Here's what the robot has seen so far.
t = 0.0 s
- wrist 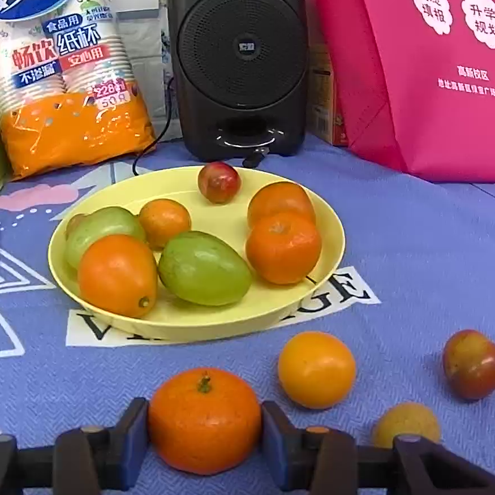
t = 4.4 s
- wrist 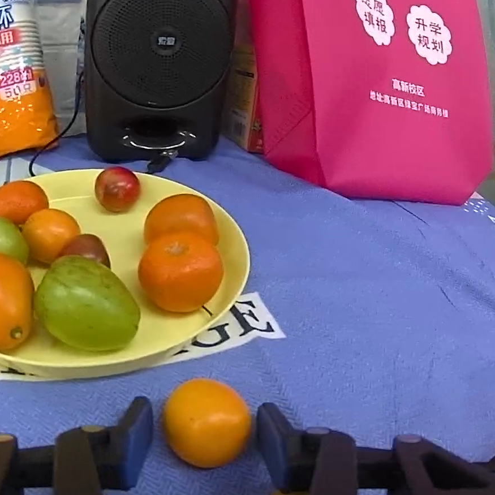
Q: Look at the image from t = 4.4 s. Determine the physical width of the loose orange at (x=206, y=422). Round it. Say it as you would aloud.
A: three centimetres
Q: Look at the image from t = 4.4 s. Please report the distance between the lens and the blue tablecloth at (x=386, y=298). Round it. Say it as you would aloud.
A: twenty-five centimetres
